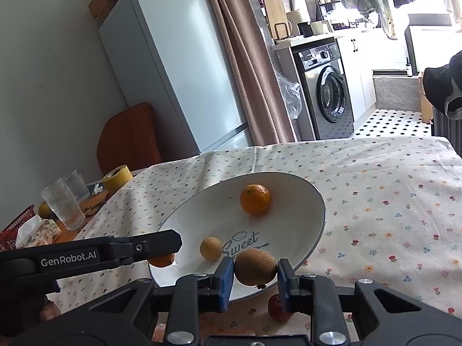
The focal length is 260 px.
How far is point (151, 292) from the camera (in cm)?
8.2
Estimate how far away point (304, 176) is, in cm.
38.2
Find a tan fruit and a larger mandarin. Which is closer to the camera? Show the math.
Tan fruit: pixel (210, 248), depth: about 27.7 cm
Larger mandarin: pixel (255, 198), depth: about 31.4 cm
Comparison: 27.7 < 31.4
Closer: tan fruit
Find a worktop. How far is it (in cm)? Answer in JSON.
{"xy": [405, 223], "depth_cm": 24.4}
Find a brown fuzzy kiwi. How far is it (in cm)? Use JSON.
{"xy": [255, 266], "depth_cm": 12.6}
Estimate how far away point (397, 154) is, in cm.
35.1
